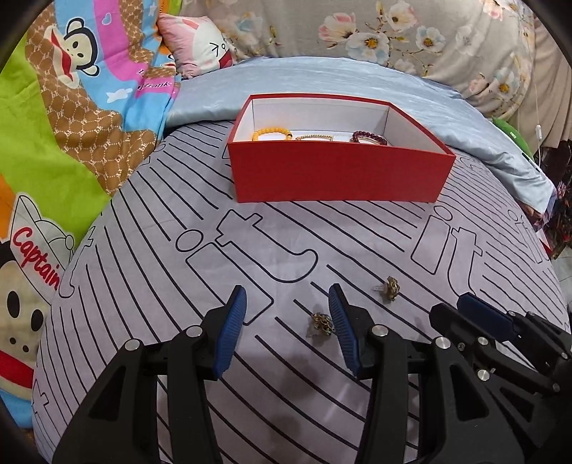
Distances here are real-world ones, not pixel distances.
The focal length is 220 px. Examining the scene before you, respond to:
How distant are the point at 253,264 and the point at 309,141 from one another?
10.7cm

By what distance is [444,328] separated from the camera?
0.103 m

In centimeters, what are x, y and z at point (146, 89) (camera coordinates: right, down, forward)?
(-34.1, -34.7, 37.0)

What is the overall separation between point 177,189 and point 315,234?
0.165m

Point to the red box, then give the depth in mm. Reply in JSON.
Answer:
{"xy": [340, 175], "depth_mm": 191}

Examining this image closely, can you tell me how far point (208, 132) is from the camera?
13.19 inches

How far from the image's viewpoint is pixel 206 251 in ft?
0.573

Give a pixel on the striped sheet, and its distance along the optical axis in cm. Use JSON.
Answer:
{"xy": [250, 257], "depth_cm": 17.1}

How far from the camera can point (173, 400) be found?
0.042 metres

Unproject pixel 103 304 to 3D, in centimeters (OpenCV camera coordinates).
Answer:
(-15.8, 6.3, 13.3)

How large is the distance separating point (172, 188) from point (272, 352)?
207mm

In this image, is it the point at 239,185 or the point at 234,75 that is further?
the point at 234,75

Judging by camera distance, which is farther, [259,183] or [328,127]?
[328,127]

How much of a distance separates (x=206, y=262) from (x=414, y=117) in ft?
1.415

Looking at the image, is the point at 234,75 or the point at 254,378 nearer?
the point at 254,378

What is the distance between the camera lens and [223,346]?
0.075 m

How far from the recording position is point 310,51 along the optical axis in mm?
812

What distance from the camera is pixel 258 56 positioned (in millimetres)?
840

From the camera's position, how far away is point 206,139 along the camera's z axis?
0.317 metres
